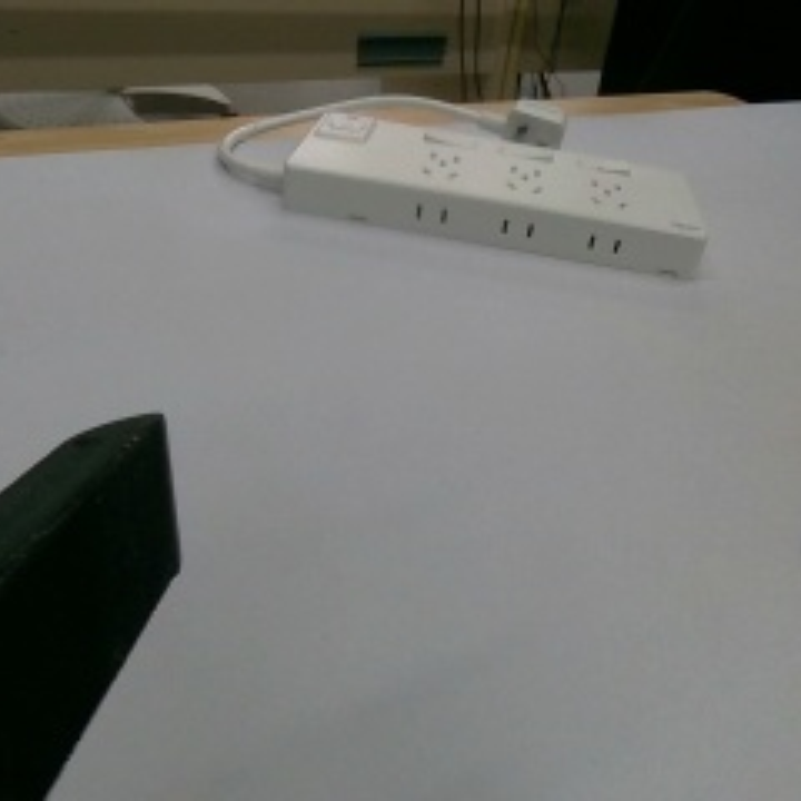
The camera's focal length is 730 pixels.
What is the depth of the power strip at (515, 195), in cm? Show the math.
Actual span ≈ 20.8 cm
Endpoints: (293, 156), (701, 229)
Apparent span = √((701 - 293)² + (229 - 156)²) = 414 px
Distance from the camera = focal length · actual span / apparent span = 730 · 20.8 / 414 = 36.7 cm
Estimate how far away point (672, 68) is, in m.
1.42
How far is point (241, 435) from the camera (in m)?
0.25
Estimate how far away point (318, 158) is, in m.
0.37
